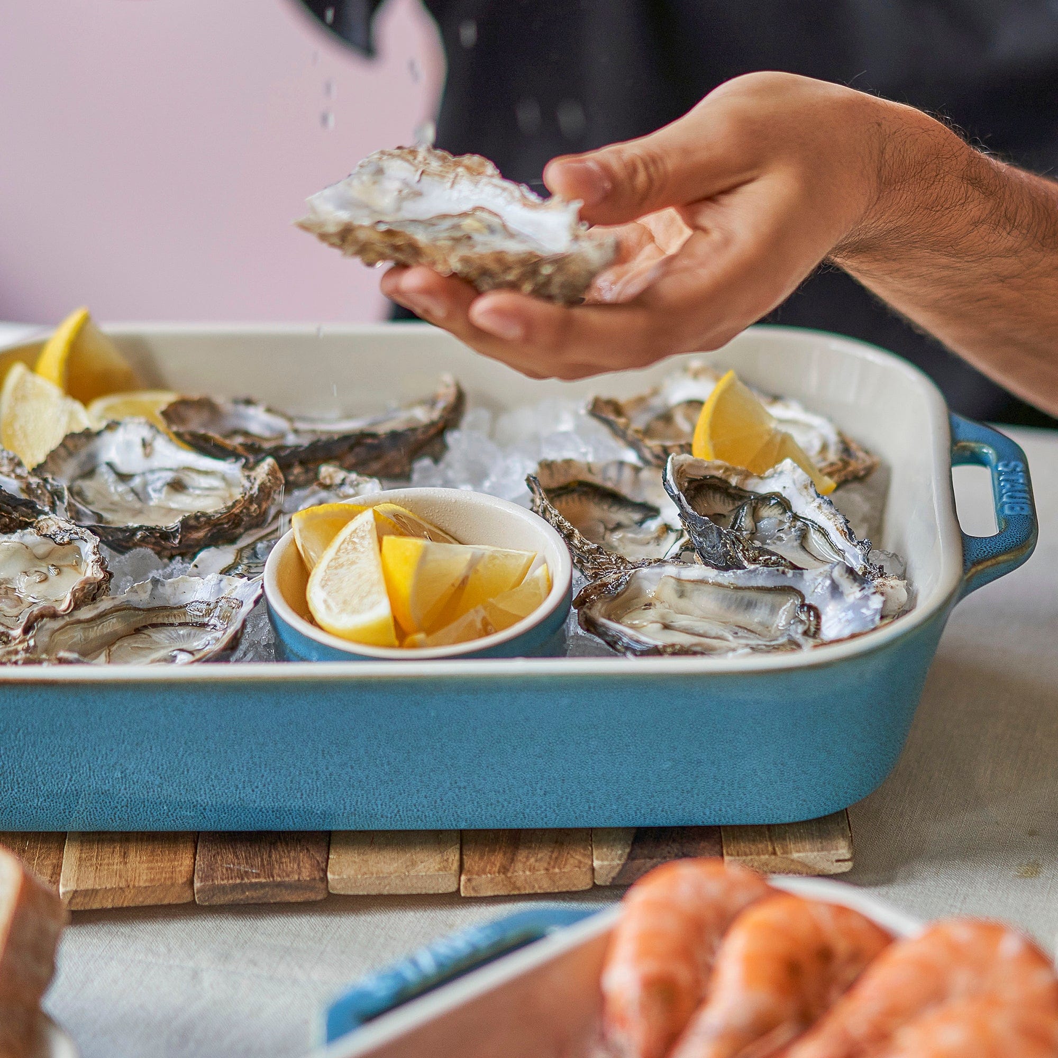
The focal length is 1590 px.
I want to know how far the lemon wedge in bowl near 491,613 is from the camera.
49.6 centimetres
